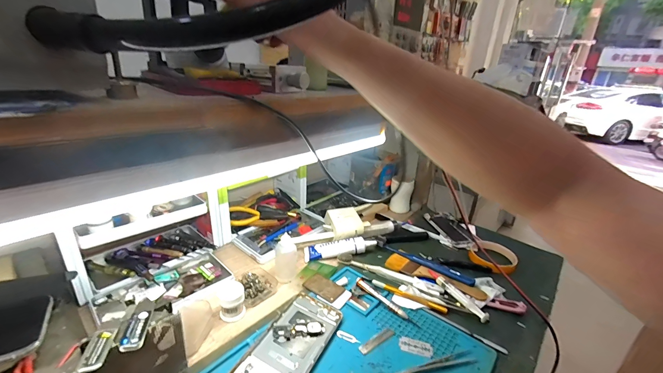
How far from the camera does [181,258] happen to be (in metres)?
0.51

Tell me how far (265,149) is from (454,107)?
0.20 m

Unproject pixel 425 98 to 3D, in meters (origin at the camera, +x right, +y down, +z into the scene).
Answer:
(0.080, -0.075, 0.257)

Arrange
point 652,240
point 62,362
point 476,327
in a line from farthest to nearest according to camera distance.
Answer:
point 476,327 → point 62,362 → point 652,240

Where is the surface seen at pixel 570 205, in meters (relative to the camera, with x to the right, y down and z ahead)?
(0.183, 0.015, 0.230)

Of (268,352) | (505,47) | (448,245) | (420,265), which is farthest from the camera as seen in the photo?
(505,47)

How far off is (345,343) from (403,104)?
30.6 cm

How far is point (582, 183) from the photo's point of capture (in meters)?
0.23

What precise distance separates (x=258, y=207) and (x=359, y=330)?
1.124 feet

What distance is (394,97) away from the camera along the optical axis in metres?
0.27

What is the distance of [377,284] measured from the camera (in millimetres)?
483

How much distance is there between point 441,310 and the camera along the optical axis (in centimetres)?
44.9

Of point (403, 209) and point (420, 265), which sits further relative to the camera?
point (403, 209)

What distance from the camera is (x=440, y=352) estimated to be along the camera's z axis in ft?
1.26

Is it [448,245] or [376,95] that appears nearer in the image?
[376,95]

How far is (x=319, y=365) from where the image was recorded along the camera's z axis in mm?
359

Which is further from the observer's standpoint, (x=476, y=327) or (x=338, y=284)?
(x=338, y=284)

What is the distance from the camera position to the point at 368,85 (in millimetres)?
276

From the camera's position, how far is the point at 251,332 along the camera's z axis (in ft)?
1.33

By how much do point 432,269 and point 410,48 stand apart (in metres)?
0.40

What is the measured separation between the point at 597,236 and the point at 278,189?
61.9 cm

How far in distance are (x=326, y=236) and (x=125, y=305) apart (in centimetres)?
33.2

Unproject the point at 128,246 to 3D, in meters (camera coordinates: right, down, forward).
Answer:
(-0.366, 0.108, 0.544)
